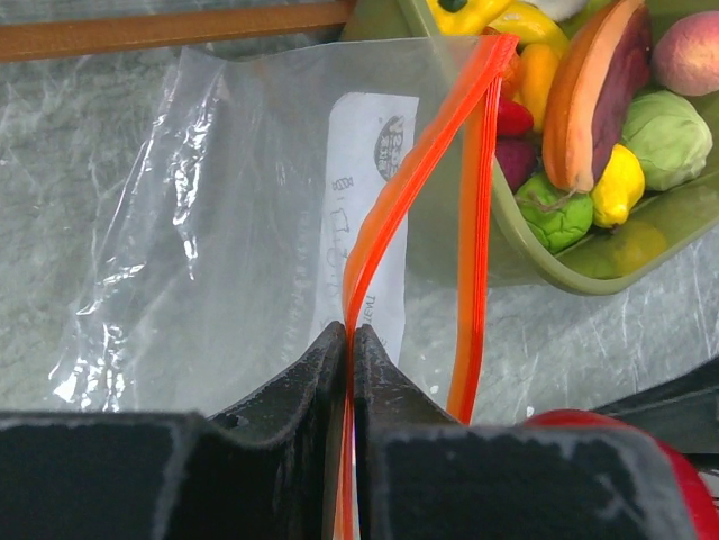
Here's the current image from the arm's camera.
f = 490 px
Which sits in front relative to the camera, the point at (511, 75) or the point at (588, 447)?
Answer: the point at (588, 447)
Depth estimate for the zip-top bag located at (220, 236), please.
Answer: 36.0 cm
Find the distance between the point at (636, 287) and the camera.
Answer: 53.1 cm
